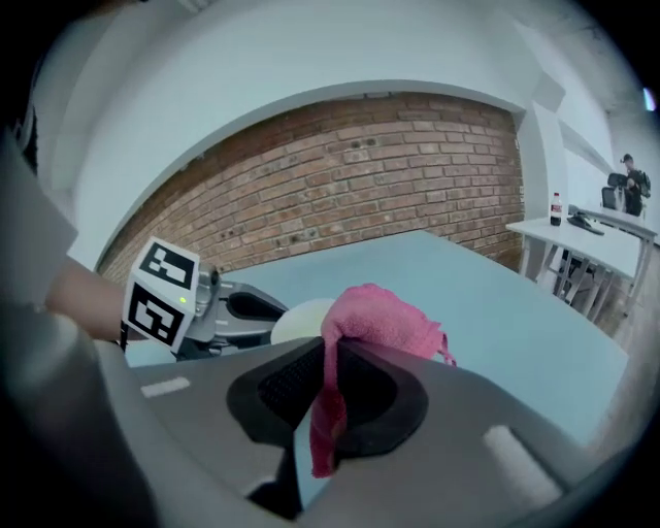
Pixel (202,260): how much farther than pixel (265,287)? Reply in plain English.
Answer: Pixel (202,260) is farther by 30.1 centimetres.
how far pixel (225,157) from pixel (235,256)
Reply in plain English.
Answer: Around 51.5 centimetres.
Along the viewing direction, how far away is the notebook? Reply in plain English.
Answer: I can't spot any notebook.
